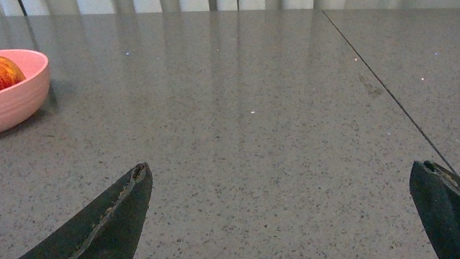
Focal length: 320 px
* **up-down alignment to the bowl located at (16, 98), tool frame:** down by 8.0 cm
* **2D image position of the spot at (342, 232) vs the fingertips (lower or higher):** lower
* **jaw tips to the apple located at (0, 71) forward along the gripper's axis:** 21.6 cm
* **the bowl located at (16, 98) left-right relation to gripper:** left
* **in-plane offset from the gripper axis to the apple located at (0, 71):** left by 25.9 cm; down by 6.9 cm
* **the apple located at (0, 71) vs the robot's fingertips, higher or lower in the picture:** higher
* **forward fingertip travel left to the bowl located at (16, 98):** 18.2 cm
